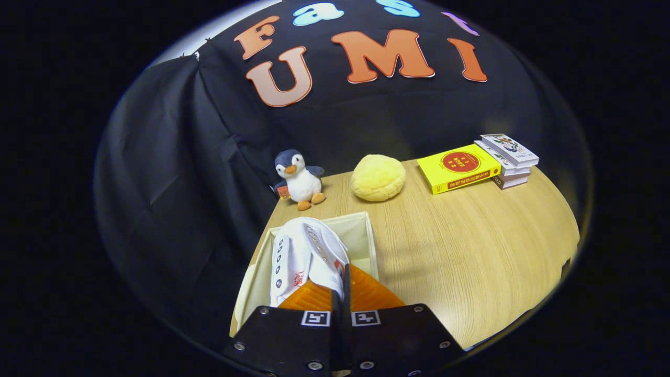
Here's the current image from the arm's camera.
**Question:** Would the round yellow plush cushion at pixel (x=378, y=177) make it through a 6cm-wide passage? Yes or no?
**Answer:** no

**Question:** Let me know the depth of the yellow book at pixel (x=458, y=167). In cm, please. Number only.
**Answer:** 46

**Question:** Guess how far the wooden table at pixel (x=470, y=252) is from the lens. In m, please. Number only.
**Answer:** 0.29

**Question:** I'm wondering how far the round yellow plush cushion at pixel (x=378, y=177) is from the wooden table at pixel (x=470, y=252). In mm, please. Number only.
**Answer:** 335

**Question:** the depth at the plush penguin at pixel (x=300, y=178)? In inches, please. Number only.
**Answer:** 22

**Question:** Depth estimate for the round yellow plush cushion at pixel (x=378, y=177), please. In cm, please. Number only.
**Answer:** 47

